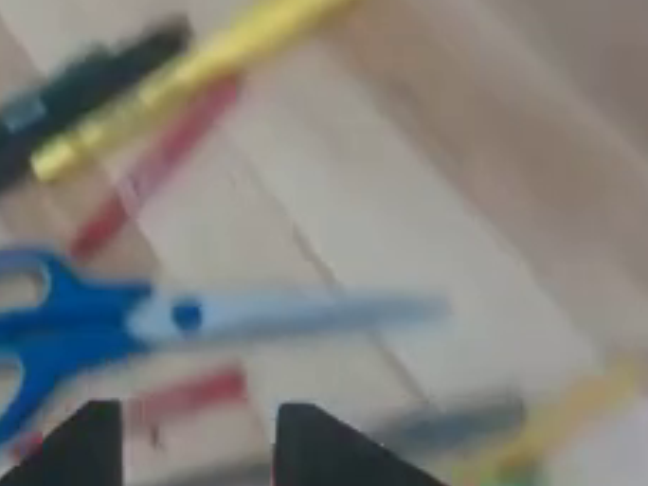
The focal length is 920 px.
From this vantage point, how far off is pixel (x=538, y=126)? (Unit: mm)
The camera is 294 millimeters from pixel (x=538, y=126).
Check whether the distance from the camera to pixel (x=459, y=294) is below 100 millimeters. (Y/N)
N
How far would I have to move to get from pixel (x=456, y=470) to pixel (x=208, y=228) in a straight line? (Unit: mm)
113 millimeters or so.
